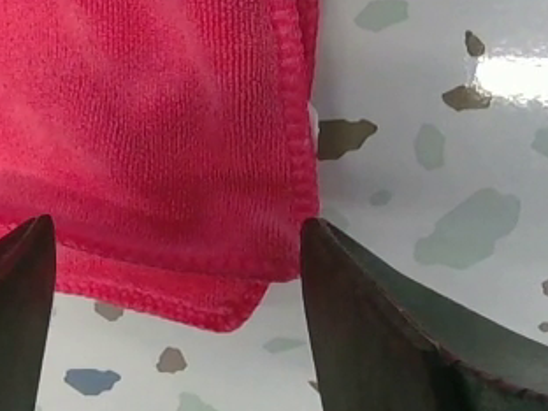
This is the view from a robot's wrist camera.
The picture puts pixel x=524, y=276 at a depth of 18.1 centimeters.
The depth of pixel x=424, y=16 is 15.6 centimeters.
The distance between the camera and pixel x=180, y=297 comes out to 18.4 centimeters.
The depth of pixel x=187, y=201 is 17.3 centimeters.
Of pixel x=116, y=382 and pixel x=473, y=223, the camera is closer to pixel x=473, y=223.
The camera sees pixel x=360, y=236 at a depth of 18.3 centimeters.
